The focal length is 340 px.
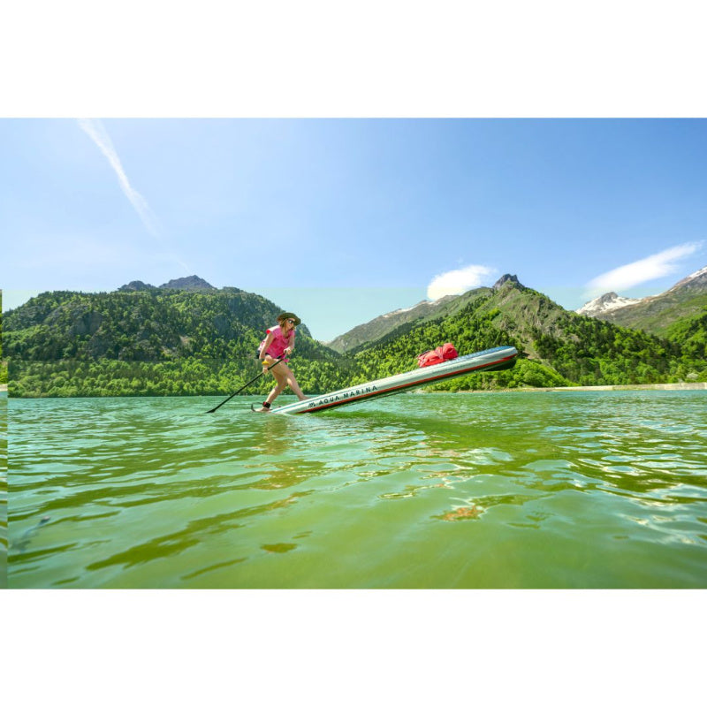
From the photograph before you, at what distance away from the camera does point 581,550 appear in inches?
75.5

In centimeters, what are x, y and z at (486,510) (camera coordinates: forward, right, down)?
(254, 101, 119)

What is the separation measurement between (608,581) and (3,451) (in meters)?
8.07

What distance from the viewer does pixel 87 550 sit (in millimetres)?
2043

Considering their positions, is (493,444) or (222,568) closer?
(222,568)

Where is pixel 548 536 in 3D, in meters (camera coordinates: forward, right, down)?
(2.08, 1.21, 1.14)

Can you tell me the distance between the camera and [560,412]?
11922mm

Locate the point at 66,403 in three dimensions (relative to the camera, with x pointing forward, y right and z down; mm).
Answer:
(24484, -20938, 3646)

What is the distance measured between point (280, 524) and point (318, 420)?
7.17 meters

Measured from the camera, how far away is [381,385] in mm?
9164

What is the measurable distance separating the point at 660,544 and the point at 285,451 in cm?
423

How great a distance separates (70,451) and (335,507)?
17.3 feet

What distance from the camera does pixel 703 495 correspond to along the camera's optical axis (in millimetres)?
2889

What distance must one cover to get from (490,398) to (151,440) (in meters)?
26.0

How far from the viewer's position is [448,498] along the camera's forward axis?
112 inches

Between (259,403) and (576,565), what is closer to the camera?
(576,565)

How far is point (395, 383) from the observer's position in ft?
29.3

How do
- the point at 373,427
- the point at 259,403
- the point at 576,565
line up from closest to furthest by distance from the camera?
1. the point at 576,565
2. the point at 373,427
3. the point at 259,403

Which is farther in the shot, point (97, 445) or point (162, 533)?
point (97, 445)

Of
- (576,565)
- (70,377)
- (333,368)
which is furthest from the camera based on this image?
(70,377)

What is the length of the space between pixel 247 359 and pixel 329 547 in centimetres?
3665

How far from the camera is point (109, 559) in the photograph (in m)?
1.91

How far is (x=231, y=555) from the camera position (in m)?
1.93
